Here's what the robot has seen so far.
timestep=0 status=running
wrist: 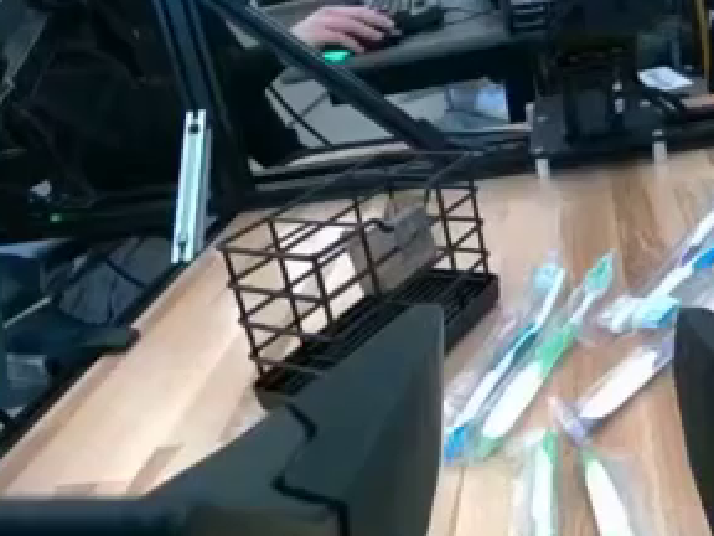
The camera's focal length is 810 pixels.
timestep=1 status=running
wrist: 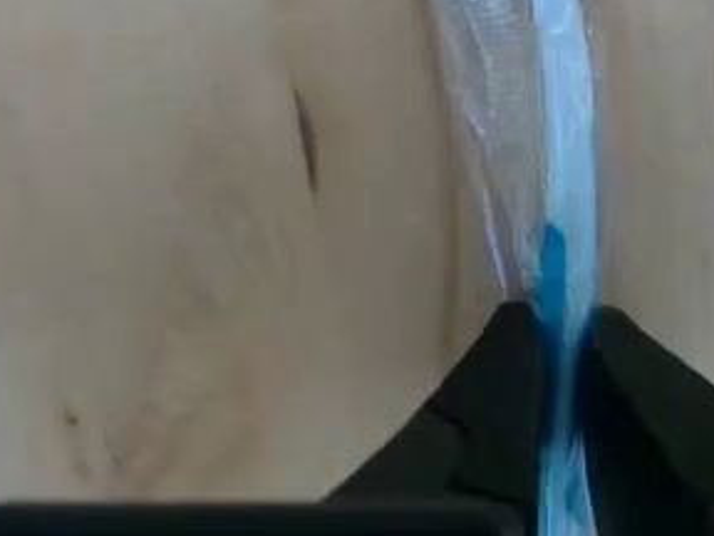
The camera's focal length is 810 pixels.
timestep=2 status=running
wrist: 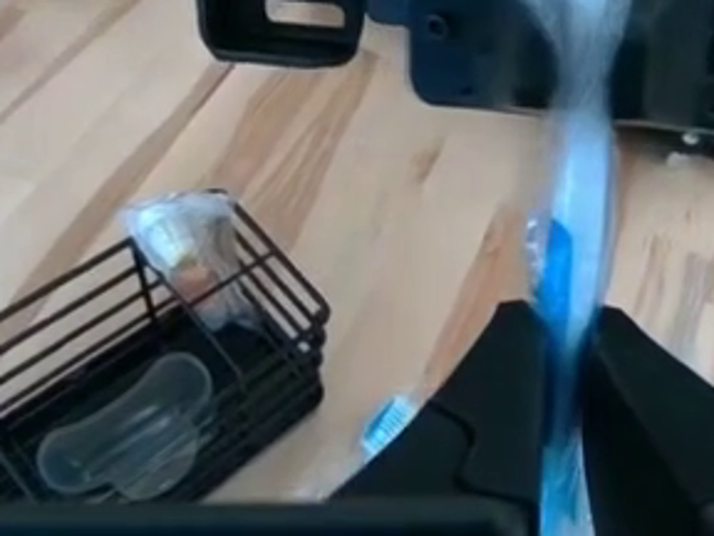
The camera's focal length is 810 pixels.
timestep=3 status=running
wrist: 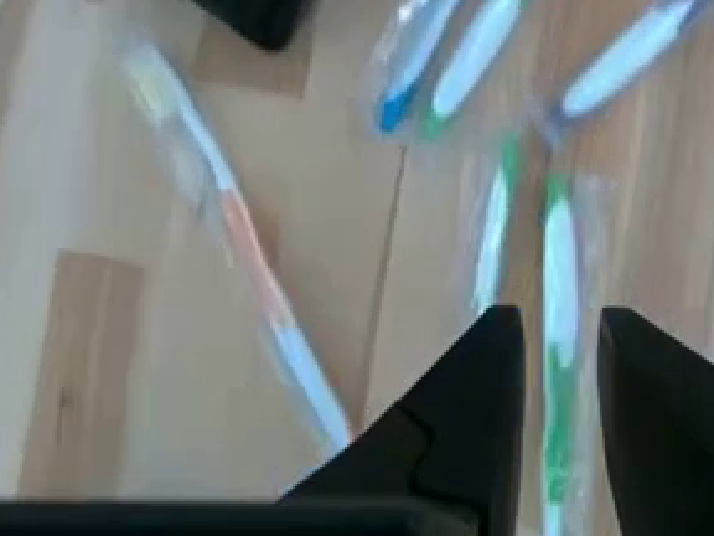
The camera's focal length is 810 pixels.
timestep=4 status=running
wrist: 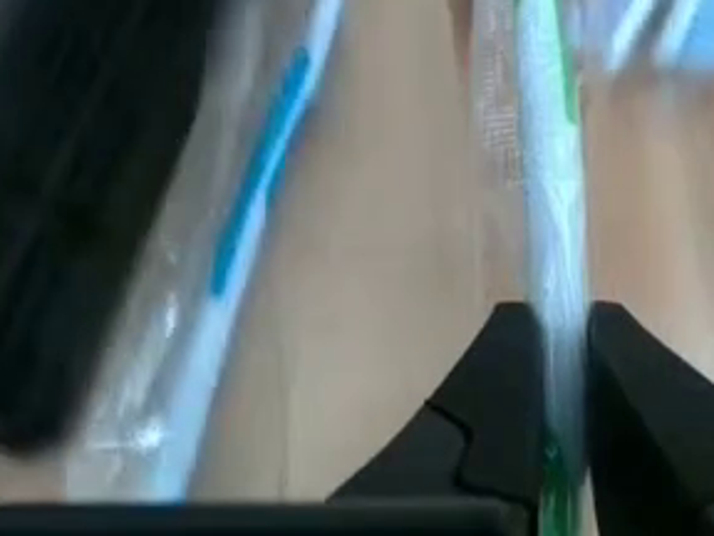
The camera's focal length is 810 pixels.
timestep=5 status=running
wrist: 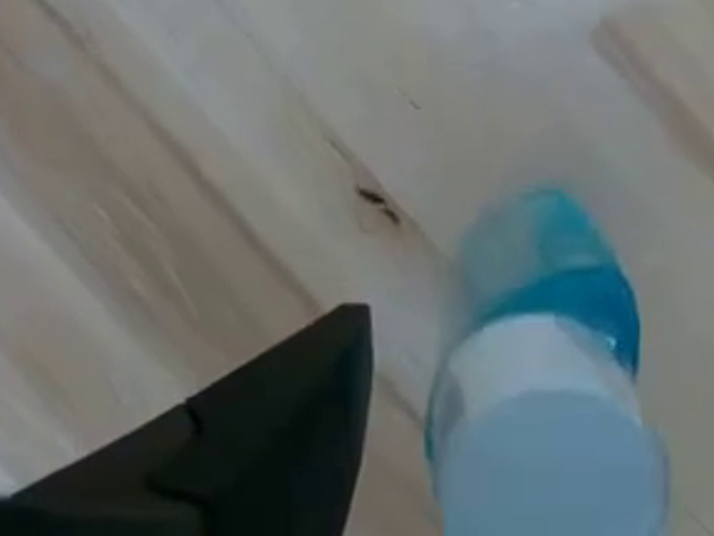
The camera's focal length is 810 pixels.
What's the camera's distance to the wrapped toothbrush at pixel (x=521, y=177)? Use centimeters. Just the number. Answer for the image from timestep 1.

10.1

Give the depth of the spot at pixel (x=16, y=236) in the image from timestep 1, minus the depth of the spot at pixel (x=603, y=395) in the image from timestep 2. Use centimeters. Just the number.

2.6

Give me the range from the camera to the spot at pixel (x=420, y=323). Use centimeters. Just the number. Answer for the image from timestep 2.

42.2

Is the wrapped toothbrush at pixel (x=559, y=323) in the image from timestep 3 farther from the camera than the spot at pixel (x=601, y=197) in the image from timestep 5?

Yes

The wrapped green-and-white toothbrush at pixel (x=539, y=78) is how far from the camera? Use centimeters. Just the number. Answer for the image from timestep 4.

11.5

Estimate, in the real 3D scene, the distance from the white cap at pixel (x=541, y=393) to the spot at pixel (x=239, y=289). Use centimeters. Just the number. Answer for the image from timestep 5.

10.7

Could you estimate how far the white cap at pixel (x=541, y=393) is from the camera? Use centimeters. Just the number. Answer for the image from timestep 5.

7.3

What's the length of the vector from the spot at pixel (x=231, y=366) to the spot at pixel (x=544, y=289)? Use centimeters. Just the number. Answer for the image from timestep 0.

20.4

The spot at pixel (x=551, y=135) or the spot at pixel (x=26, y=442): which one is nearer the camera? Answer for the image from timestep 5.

spot at pixel (x=551, y=135)

